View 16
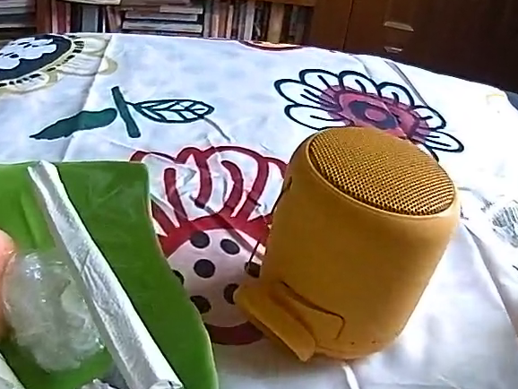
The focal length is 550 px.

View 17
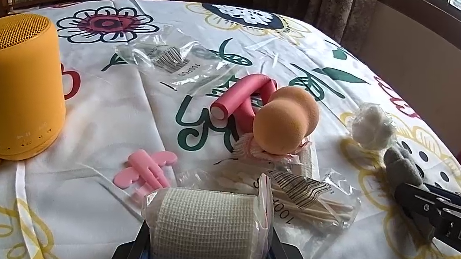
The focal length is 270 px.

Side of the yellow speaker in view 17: left.
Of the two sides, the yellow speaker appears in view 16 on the right.
